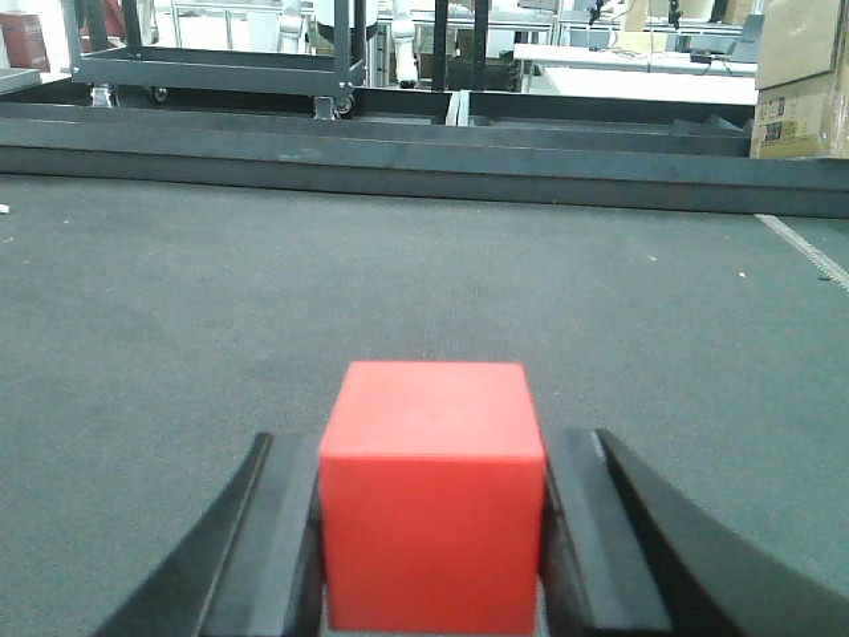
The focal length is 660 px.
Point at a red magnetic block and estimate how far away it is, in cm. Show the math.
Position in the image: (431, 463)
Opposite edges: (321, 498), (541, 498)
Size in the image = 541 - 321 = 220 px
True size ≈ 3.2 cm
Depth = focal length · true size / size in the image = 660 · 3.2 / 220 = 9.6 cm
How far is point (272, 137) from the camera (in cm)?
91.8
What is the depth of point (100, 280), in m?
0.672
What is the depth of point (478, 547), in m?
0.098
